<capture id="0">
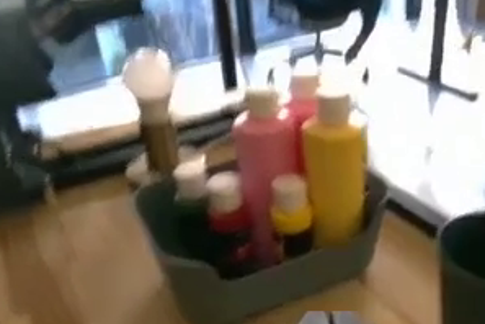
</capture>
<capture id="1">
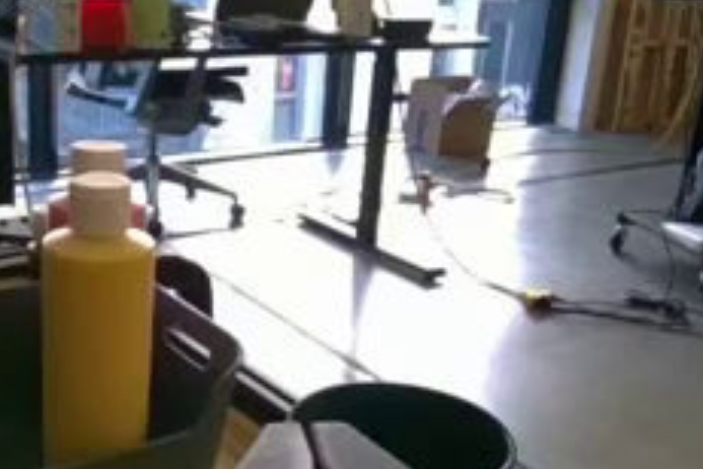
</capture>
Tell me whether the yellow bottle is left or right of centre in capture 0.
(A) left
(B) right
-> B
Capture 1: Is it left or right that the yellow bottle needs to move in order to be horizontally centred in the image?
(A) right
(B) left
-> A
